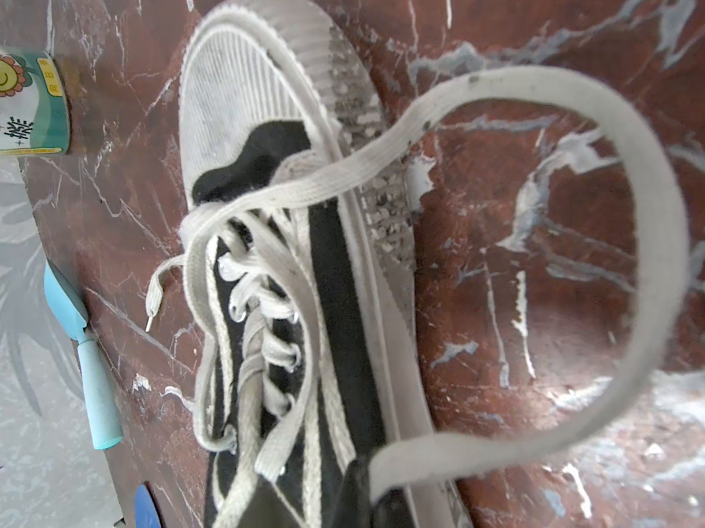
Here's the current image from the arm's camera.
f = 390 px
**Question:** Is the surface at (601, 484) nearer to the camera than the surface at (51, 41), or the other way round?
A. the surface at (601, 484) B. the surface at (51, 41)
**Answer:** A.

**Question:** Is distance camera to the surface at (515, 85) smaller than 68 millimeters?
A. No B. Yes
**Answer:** A.

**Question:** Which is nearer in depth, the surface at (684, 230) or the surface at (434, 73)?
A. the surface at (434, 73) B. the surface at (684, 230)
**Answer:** B.

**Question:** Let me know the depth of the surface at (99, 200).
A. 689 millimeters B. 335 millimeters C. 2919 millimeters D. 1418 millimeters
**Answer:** B.

